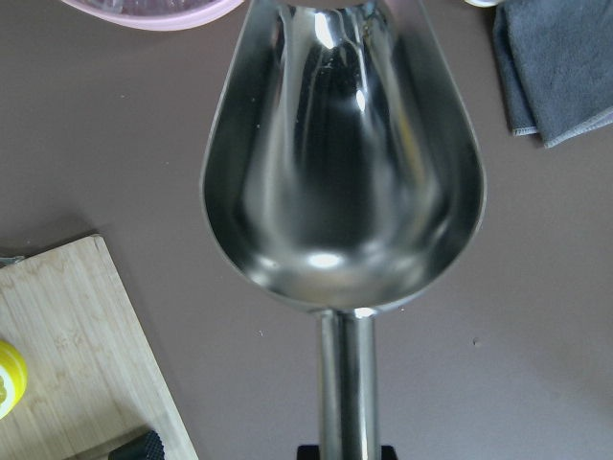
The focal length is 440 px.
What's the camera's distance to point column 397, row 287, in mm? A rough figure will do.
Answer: The camera is 130 millimeters from point column 397, row 287.
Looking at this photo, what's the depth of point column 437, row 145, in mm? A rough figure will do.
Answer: Maybe 154 millimeters.
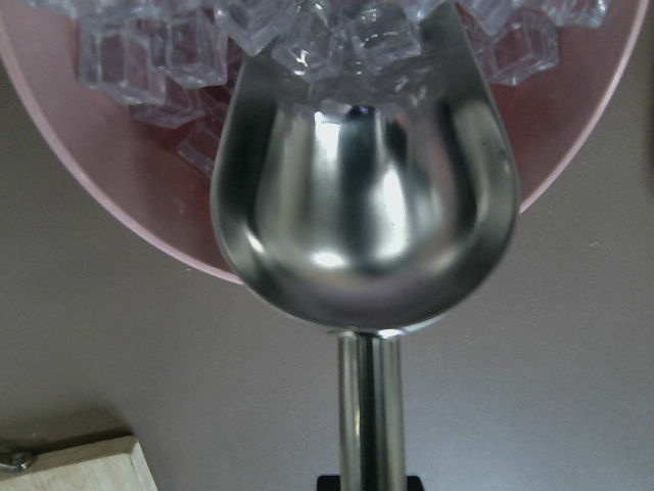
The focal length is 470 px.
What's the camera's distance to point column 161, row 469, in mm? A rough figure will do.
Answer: The camera is 307 millimeters from point column 161, row 469.
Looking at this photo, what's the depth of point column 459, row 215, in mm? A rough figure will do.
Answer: Maybe 139 millimeters.
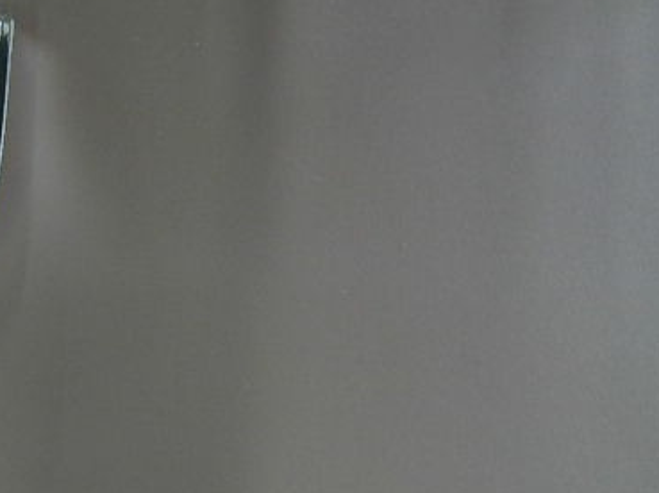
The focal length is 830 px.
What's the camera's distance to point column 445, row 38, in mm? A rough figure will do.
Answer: The camera is 372 millimeters from point column 445, row 38.
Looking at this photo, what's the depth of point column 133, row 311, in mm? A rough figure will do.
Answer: Maybe 365 millimeters.
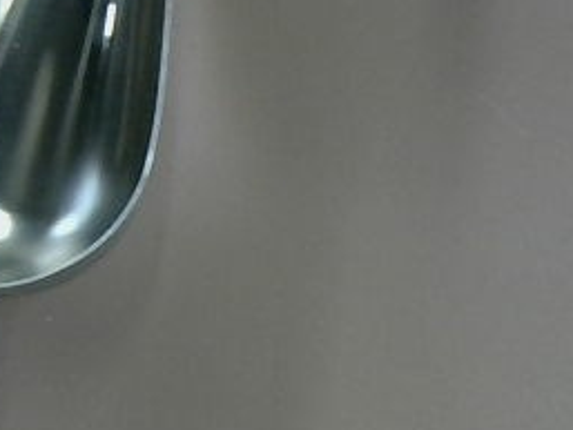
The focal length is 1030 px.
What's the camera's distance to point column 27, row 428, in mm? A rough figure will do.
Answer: The camera is 372 millimeters from point column 27, row 428.
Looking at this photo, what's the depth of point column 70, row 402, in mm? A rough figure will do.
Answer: Maybe 371 millimeters.
